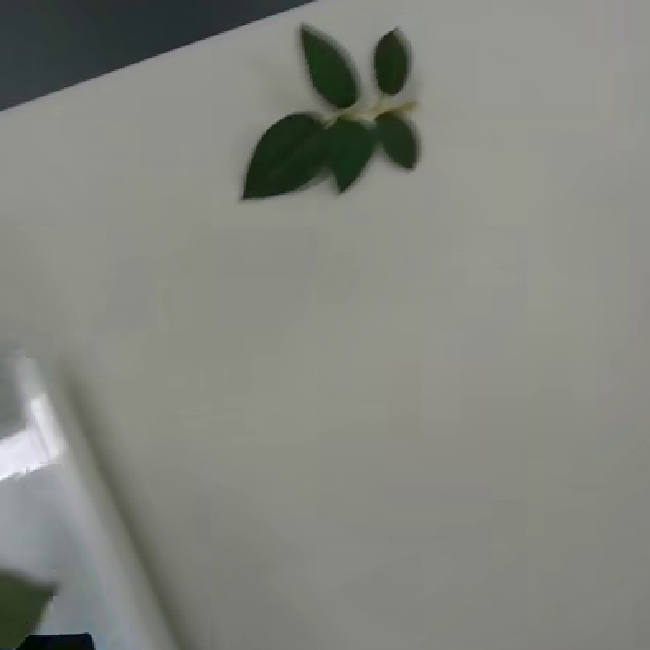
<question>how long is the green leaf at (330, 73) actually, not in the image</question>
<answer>6.0 centimeters.</answer>
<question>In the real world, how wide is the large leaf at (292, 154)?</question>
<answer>4.5 centimeters.</answer>
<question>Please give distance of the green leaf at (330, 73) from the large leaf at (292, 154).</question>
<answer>6.6 centimeters.</answer>
